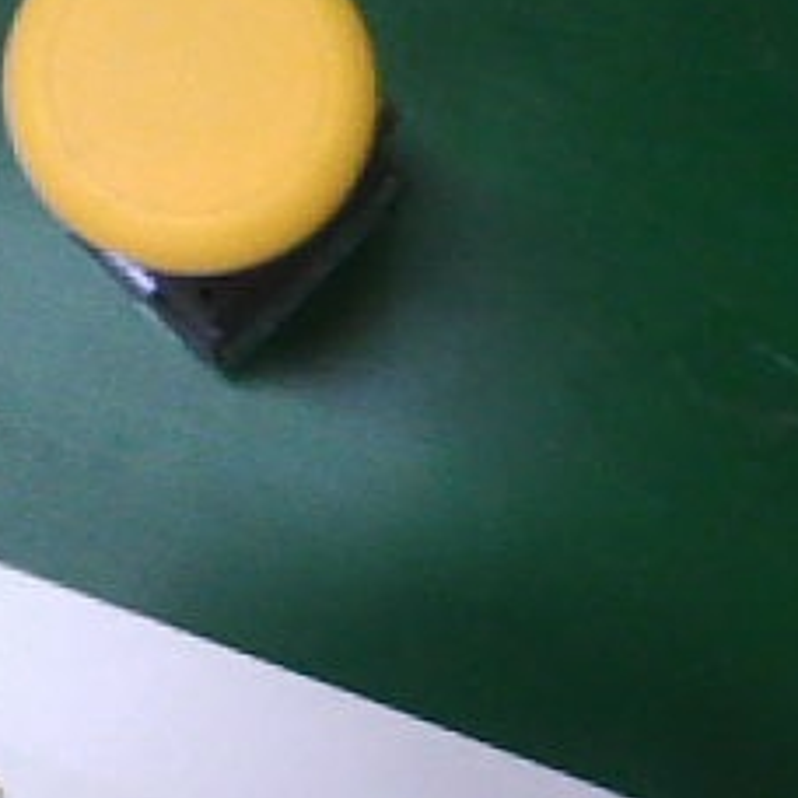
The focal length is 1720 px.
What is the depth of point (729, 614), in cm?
24.9
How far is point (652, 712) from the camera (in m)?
0.248
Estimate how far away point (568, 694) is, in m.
0.247
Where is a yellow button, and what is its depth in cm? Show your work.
Location: (187, 57)
Endpoints: (22, 5), (357, 172)
Apparent size = √((357 - 22)² + (172 - 5)²) = 374 px
Actual size ≈ 3.7 cm
Distance from the camera = focal length · actual size / apparent size = 1720 · 3.7 / 374 = 17.0 cm
